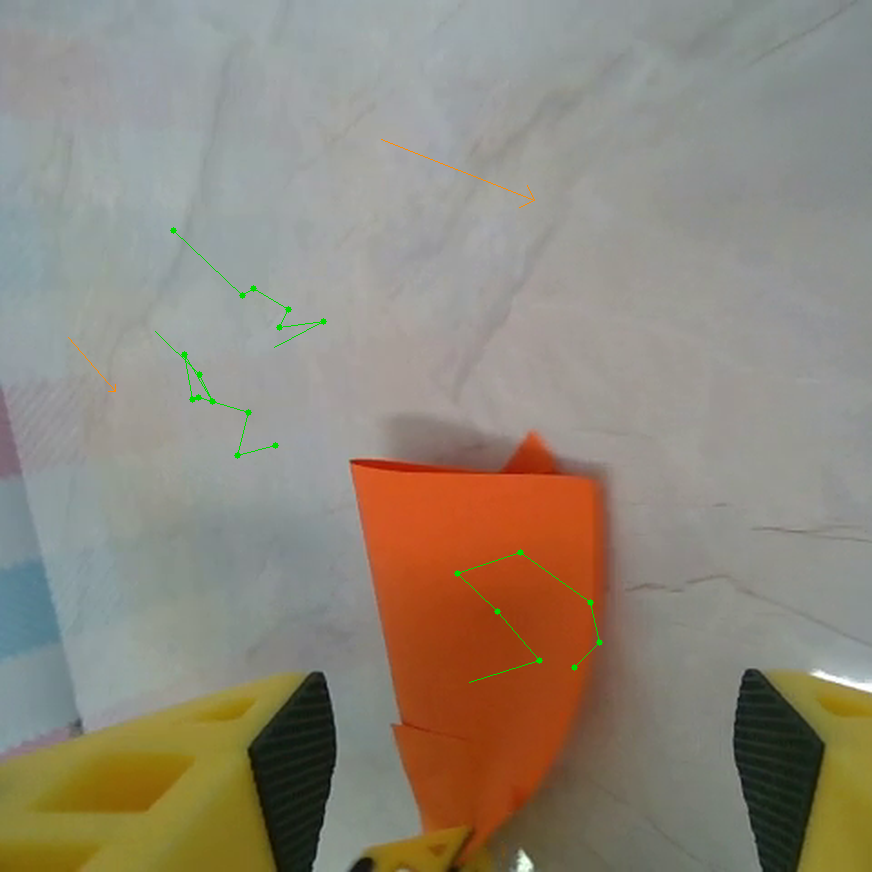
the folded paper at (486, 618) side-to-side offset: Left: 1.3cm.
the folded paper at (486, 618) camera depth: 22.0cm.
